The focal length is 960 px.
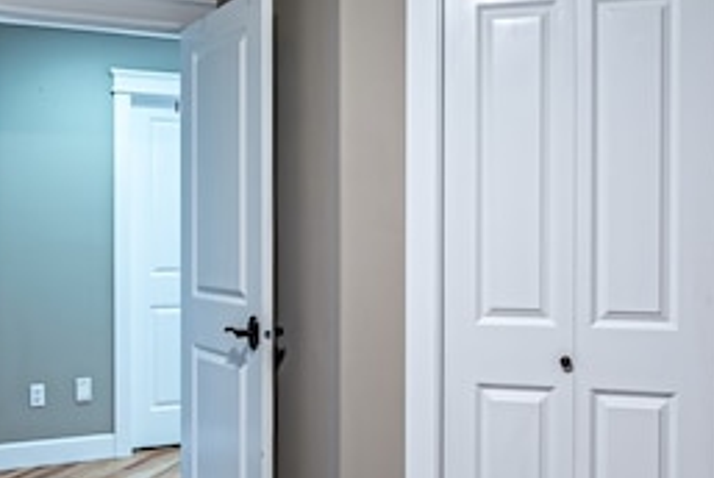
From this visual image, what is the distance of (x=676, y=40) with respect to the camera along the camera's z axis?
2.50 meters

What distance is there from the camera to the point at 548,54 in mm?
2633

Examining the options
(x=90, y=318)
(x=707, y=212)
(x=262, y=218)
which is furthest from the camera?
(x=90, y=318)

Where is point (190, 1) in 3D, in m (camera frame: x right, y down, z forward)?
(-0.60, -0.86, 3.67)

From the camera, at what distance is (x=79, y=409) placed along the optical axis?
17.9 ft

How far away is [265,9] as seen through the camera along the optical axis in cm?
297

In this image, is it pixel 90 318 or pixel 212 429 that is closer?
pixel 212 429

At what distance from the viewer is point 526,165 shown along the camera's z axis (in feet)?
8.67

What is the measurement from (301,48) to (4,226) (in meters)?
2.90

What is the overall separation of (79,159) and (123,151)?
245 millimetres

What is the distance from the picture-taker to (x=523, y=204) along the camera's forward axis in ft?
8.65

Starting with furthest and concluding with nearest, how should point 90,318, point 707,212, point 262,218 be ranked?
point 90,318
point 262,218
point 707,212

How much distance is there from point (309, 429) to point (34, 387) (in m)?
2.91

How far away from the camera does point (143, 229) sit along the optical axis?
570 centimetres

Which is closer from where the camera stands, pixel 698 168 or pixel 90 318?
pixel 698 168

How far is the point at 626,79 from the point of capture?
8.36 ft

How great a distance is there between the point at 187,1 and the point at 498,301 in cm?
176

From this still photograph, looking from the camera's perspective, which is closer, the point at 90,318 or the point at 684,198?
the point at 684,198

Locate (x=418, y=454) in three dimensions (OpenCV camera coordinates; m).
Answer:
(0.17, 0.61, 2.66)

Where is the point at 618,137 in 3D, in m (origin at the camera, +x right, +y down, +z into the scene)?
(0.70, -0.27, 2.55)

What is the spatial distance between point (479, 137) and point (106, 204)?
337 centimetres

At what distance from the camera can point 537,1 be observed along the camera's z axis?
265cm

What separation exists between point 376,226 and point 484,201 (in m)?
0.32
